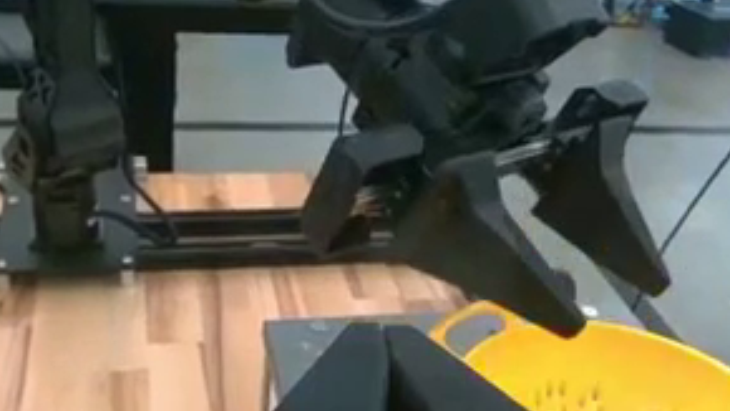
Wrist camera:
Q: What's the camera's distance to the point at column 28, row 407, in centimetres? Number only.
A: 58.4
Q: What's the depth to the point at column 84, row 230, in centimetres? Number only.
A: 72.4
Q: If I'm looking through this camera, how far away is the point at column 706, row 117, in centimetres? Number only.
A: 363.7
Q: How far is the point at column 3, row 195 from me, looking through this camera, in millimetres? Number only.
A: 816
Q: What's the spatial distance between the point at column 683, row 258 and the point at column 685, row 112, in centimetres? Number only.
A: 127.7
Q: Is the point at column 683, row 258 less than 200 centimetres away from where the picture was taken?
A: No.
